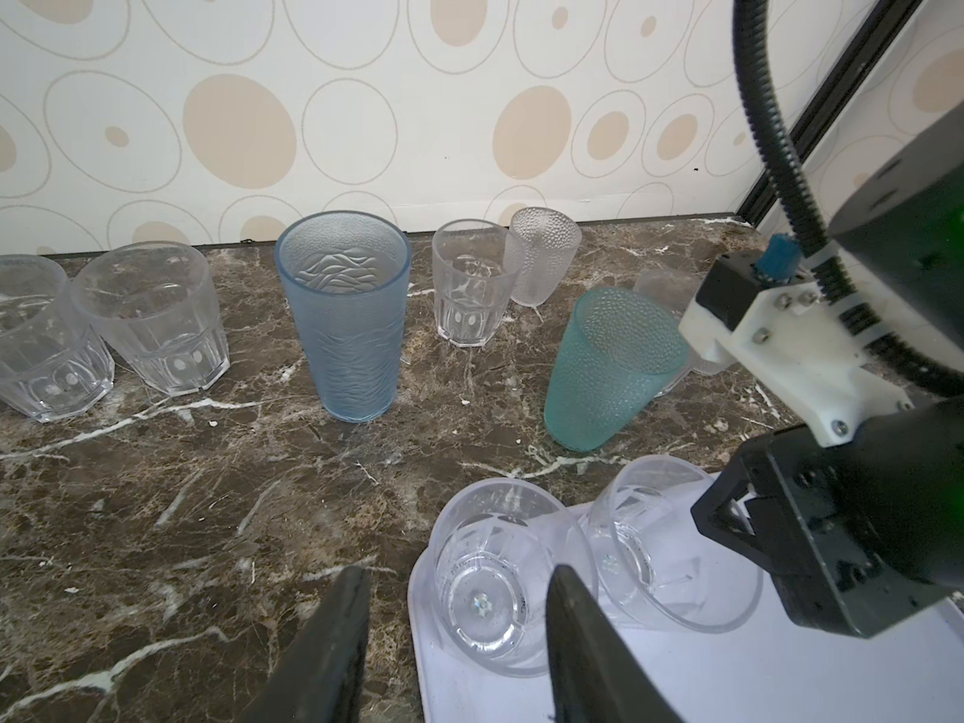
(1) what's the camera-frame offset from the tall blue tumbler located at x=341, y=252 to the frosted tumbler located at x=28, y=344 (left/right, up/down, forward/back)?
a) 20 centimetres right, 6 centimetres down, 2 centimetres back
b) 20 centimetres right, 6 centimetres up, 2 centimetres back
c) 20 centimetres left, 6 centimetres up, 2 centimetres back
d) 20 centimetres left, 6 centimetres down, 2 centimetres back
Solution: d
(2) Is the teal tumbler located at x=622, y=355 within 51 centimetres of the gripper's fingertips by straight-line distance?
a) Yes
b) No
Solution: a
